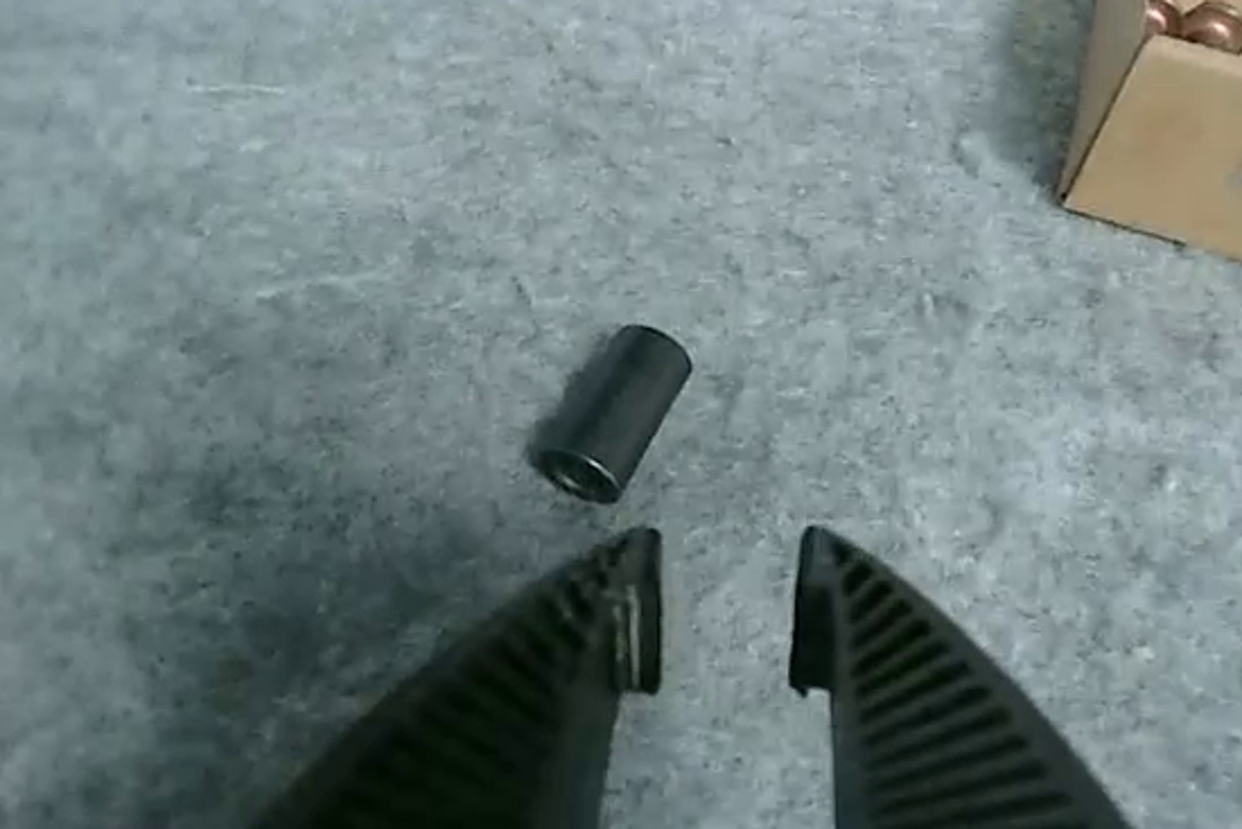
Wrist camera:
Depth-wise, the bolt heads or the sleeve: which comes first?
the sleeve

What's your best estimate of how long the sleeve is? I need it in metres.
0.038 m

